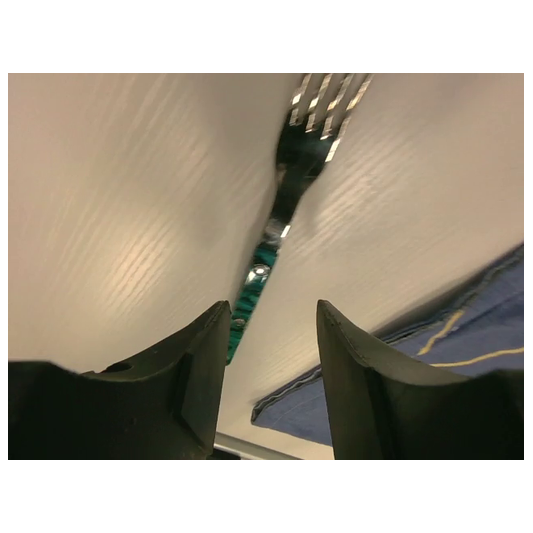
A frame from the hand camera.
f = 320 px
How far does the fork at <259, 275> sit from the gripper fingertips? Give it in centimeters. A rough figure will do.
That's about 2 cm.
